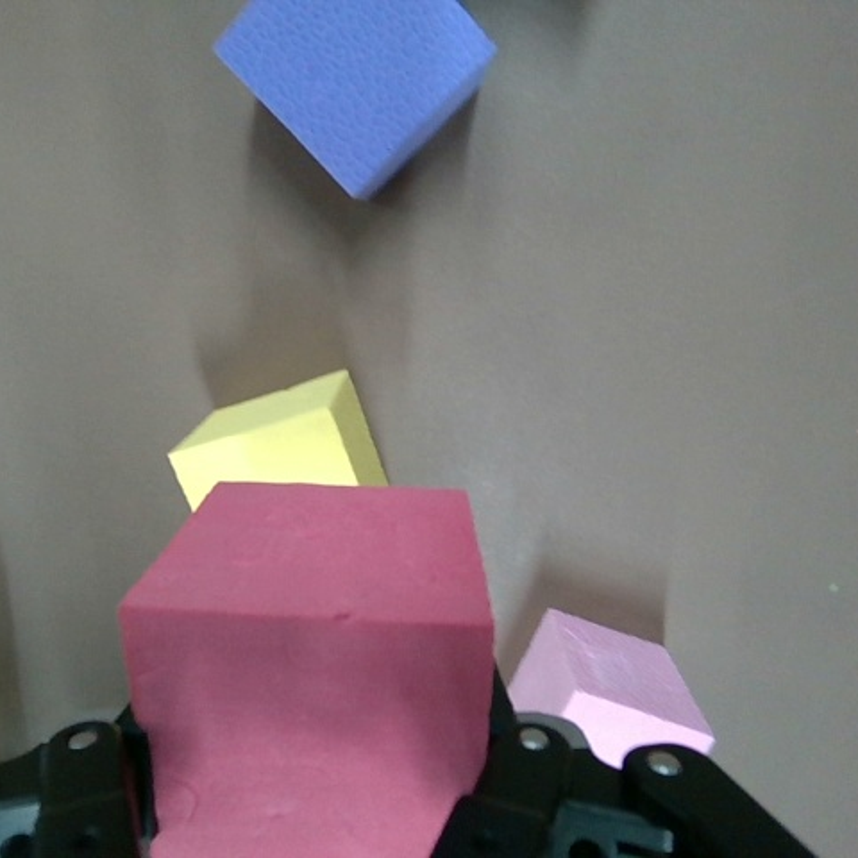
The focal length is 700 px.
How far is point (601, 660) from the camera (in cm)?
29.4
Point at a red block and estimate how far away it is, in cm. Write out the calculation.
Position in the image: (308, 630)
Opposite edges: (129, 670), (490, 670)
Apparent size = 490 - 129 = 361 px
Real size ~ 5.8 cm
Distance from the camera = focal length * real size / apparent size = 700 * 5.8 / 361 = 11.2 cm
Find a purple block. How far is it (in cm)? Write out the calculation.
Position in the image: (590, 674)
Opposite edges: (528, 651), (712, 743)
Apparent size = sqrt((712 - 528)**2 + (743 - 651)**2) = 206 px
Real size ~ 8.3 cm
Distance from the camera = focal length * real size / apparent size = 700 * 8.3 / 206 = 28.2 cm
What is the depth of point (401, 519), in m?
0.14
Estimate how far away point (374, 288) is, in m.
0.28
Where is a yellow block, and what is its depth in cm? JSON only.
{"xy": [304, 433], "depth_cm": 24.1}
